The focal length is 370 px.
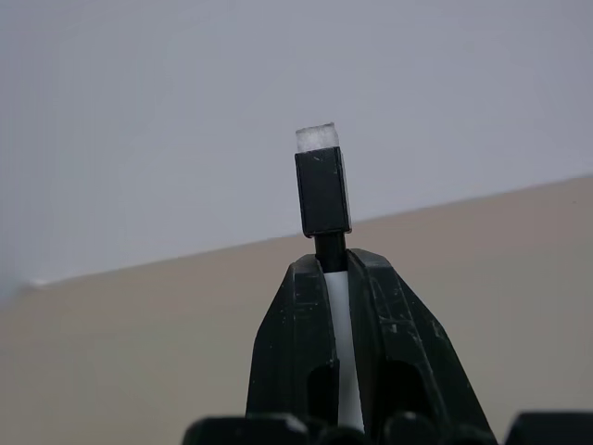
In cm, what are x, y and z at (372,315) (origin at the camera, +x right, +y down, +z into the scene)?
(1.4, 1.7, 6.9)

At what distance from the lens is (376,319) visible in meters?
0.068

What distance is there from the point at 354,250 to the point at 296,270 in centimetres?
2.0

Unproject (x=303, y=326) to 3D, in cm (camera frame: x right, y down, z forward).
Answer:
(0.1, 1.9, 6.7)

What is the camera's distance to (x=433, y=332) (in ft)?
0.215

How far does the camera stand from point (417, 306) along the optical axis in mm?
71

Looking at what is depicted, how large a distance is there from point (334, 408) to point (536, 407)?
0.896 feet

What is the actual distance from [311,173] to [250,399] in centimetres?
5.8

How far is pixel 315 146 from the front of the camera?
0.323 ft

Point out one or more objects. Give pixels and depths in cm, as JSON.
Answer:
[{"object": "black-capped slim white marker", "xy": [323, 200], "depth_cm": 9.6}]

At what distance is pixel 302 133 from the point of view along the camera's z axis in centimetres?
10.0

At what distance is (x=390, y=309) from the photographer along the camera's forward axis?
0.069 metres

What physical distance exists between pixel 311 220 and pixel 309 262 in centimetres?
1.2

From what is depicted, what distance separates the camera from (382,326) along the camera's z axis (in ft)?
0.217

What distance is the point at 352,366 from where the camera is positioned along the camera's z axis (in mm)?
88
